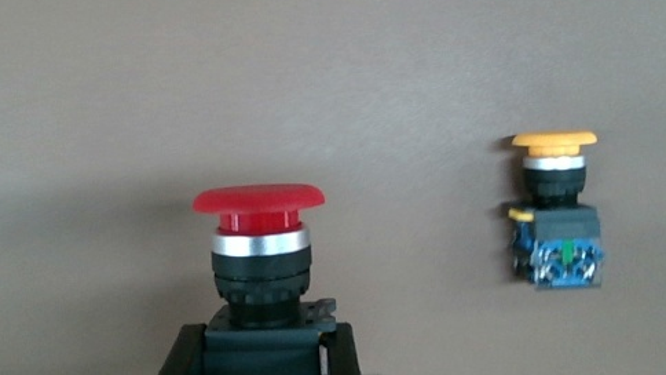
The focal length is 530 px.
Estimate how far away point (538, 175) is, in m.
0.262
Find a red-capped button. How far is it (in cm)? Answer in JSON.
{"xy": [262, 210], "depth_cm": 14.4}
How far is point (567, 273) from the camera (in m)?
0.259
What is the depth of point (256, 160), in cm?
28.4
